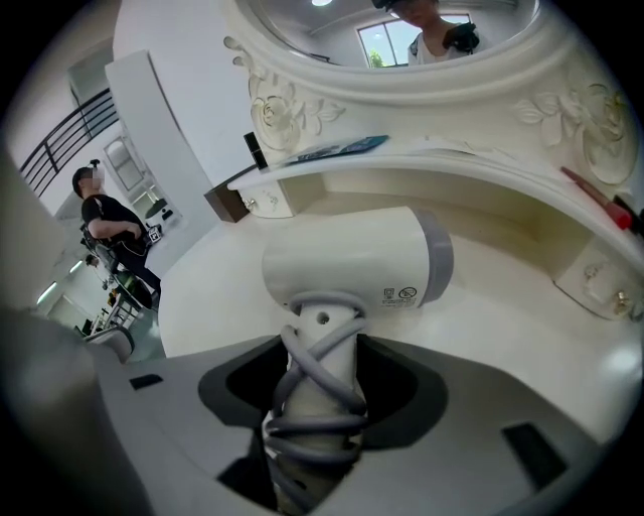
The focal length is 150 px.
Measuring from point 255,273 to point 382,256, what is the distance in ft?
0.574

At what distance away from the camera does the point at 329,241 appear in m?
0.097

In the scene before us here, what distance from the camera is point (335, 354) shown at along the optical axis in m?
0.083

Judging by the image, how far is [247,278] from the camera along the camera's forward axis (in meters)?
0.196

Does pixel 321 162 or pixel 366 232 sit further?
pixel 321 162

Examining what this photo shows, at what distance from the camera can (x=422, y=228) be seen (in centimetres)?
7.1

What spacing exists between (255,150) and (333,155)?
18.4 centimetres

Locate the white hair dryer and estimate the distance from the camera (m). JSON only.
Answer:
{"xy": [352, 263], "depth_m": 0.084}

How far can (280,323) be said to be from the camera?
137mm

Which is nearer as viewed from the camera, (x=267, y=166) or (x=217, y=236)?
(x=267, y=166)

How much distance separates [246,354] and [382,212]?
0.402 feet

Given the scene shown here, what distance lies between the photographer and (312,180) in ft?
0.885

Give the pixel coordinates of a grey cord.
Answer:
[314,428]

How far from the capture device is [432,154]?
0.296 ft

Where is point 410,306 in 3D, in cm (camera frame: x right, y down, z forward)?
(6.4, 3.2, 9.8)

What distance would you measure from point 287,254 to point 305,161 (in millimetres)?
136

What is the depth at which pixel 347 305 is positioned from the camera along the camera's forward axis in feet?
0.314

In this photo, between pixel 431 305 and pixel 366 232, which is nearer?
pixel 366 232

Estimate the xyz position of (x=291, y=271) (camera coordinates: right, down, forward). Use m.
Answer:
(-0.019, 0.006, 0.100)
